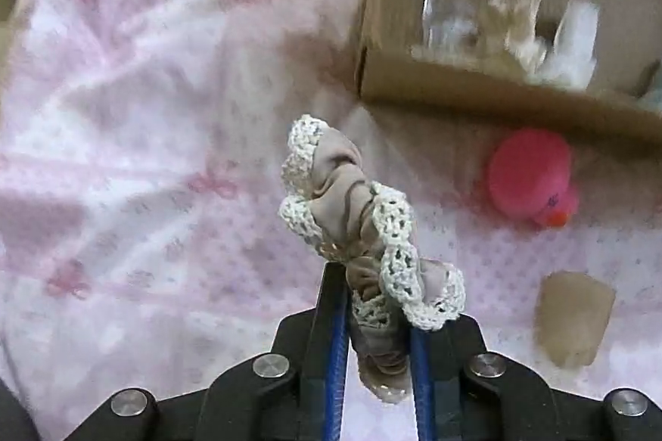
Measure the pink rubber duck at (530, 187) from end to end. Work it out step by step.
Physical size ≈ 4.6 cm
Endpoints: (530, 128), (530, 225)
Size in pixels = 225 − 128 = 97 px
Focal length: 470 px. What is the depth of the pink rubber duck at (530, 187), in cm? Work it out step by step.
Distance from the camera = focal length × physical size ÷ size in pixels = 470 × 4.6 ÷ 97 = 22.3 cm
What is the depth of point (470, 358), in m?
0.081
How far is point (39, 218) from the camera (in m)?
0.185
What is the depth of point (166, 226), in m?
0.202
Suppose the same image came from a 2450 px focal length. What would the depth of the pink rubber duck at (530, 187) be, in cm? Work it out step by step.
Distance from the camera = focal length × physical size ÷ size in pixels = 2450 × 4.6 ÷ 97 = 116.2 cm
